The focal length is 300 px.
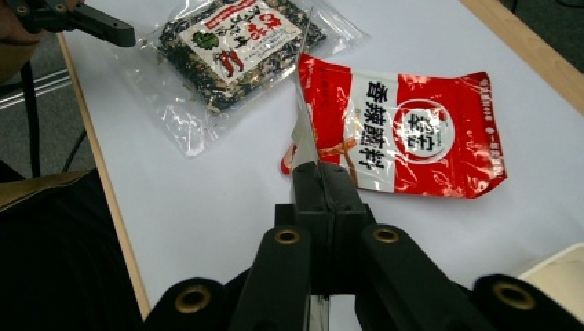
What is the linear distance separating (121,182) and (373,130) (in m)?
0.277

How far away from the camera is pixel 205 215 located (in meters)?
0.301

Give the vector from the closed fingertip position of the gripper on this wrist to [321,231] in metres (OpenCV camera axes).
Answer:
(-0.001, 0.009, -0.033)

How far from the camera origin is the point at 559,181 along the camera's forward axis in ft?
1.031

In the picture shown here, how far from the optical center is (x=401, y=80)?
36.1cm

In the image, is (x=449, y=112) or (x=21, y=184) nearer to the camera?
(x=449, y=112)

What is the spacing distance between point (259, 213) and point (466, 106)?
0.834ft

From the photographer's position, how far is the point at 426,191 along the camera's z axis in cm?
29.2

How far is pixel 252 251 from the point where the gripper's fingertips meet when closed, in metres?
0.195

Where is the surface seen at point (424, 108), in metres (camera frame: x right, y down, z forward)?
(0.152, -0.066, 0.338)

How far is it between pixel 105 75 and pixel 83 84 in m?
0.028

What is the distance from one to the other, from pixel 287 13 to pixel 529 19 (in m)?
1.494

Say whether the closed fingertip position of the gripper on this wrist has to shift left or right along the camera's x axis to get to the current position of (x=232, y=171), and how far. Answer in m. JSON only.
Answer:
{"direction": "left", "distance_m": 0.072}

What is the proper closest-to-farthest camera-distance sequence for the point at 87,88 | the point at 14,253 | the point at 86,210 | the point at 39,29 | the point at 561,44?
the point at 39,29
the point at 14,253
the point at 87,88
the point at 86,210
the point at 561,44

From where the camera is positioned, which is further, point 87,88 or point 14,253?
point 87,88

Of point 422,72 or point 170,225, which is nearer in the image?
point 170,225

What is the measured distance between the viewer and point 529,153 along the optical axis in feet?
1.073

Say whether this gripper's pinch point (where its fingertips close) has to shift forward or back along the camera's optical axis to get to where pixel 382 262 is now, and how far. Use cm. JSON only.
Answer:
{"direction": "back", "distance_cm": 4.9}

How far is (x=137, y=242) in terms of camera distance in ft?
0.956

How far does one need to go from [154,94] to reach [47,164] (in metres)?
1.027

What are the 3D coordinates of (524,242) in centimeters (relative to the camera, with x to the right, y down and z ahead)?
(22.8, 7.4, 29.0)

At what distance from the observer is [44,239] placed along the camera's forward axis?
1.043 ft

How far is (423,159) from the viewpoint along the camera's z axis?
0.311 meters

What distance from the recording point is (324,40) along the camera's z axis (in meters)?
0.378

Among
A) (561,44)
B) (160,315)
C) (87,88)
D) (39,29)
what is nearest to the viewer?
(160,315)

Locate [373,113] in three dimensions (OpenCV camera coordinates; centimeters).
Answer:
(9.4, -6.0, 33.9)

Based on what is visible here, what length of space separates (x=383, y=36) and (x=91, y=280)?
1.460ft
